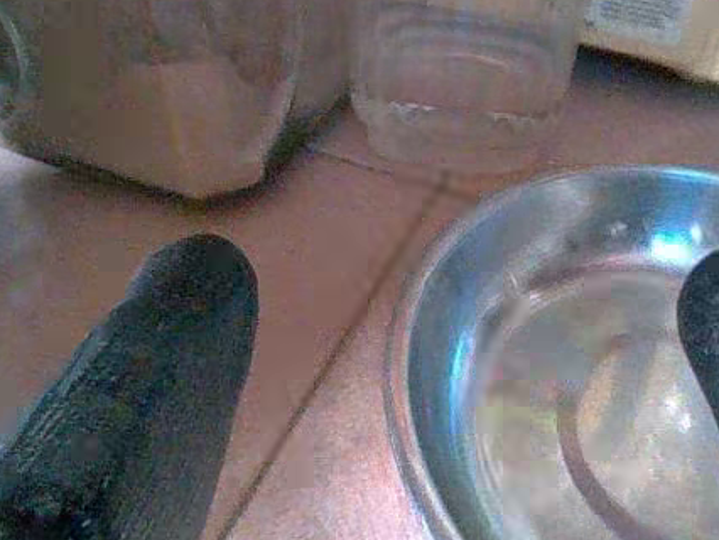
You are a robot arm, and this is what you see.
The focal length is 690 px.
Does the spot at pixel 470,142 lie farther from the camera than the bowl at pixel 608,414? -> yes
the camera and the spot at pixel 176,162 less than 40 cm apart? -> yes
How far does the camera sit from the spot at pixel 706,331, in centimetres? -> That's 8.8 cm.
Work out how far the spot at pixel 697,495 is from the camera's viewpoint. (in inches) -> Depth: 6.3 in.
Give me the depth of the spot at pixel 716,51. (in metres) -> Estimated at 0.242 m.
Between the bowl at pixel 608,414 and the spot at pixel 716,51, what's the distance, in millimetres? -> Around 156 mm.
